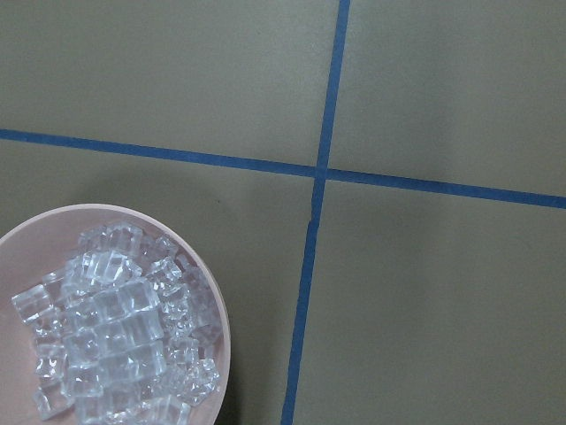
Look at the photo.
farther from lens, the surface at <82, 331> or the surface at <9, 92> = the surface at <9, 92>
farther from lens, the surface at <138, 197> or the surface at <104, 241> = the surface at <138, 197>
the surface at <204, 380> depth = 31 cm
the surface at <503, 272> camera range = 35 cm
